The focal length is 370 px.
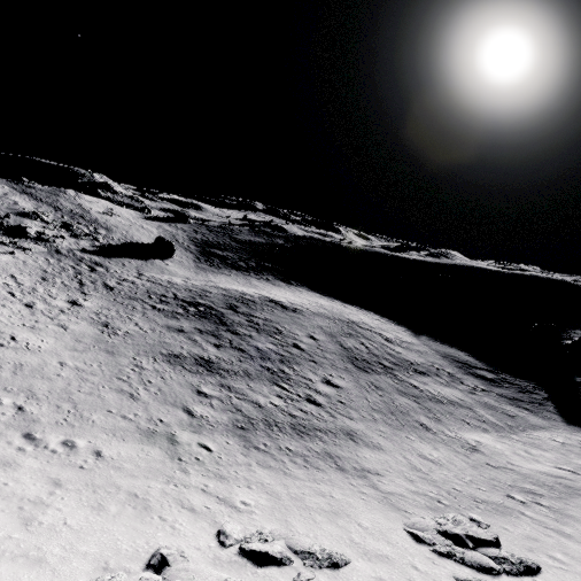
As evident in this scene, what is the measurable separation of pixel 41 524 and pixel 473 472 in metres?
16.8

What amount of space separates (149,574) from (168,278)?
37.1m

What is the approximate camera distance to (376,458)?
16.8 metres

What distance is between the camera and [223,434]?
53.3 ft

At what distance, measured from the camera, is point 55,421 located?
46.6 feet

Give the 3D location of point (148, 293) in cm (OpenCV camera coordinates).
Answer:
(-1286, 34, 3477)

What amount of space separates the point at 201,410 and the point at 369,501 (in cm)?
874

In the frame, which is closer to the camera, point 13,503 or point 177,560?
point 177,560

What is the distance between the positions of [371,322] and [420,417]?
2016 cm

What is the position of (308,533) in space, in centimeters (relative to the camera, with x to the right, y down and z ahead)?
(55, 705, 1062)

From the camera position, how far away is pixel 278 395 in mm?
21058

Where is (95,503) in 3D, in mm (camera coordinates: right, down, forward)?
(-5101, 5660, 10127)

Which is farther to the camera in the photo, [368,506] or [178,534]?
[368,506]

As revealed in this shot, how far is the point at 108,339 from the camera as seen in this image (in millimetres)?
23541

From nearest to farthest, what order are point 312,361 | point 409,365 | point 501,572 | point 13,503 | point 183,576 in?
point 183,576
point 13,503
point 501,572
point 312,361
point 409,365

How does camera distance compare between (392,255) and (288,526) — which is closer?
(288,526)

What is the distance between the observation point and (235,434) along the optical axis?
16437 millimetres

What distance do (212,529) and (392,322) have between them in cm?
3750

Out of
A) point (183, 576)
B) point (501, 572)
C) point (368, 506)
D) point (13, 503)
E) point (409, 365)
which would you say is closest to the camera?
point (183, 576)

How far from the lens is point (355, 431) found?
18.9 meters

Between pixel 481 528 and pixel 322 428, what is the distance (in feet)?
27.2

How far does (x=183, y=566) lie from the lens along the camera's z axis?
8141 mm

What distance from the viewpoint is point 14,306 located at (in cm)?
2472
